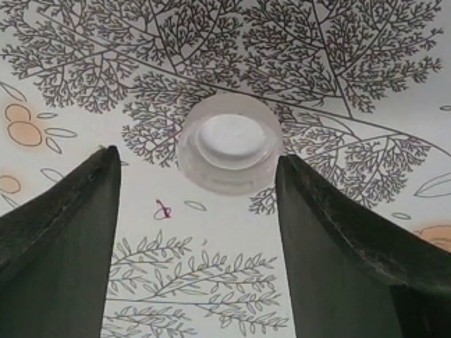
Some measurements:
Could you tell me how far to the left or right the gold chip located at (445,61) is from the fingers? Not in this picture.
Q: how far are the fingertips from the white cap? 0.6 inches.
